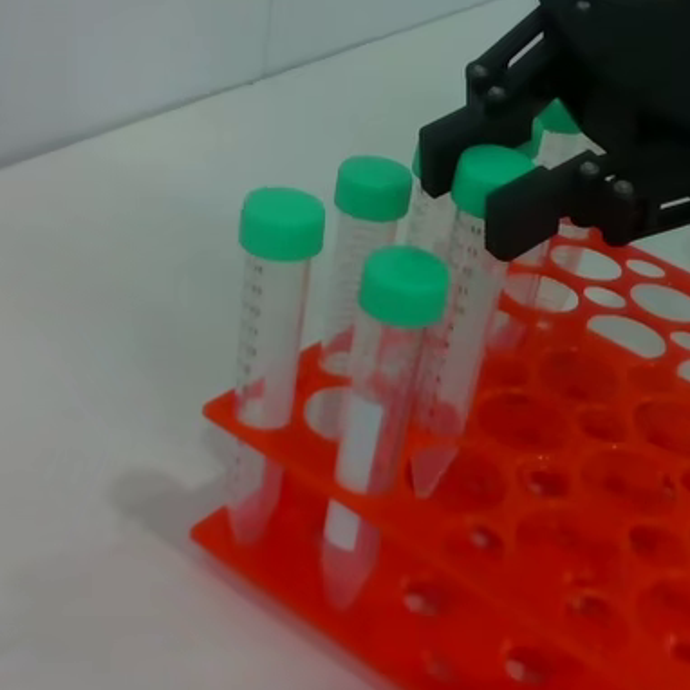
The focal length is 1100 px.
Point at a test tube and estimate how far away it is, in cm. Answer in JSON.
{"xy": [403, 288], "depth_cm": 25.0}
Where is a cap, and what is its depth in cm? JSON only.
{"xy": [284, 219], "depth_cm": 26.3}
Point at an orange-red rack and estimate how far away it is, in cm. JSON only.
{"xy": [636, 553], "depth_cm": 29.0}
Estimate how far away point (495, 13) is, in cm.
87.3
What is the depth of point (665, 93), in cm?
28.1
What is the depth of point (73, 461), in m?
0.346
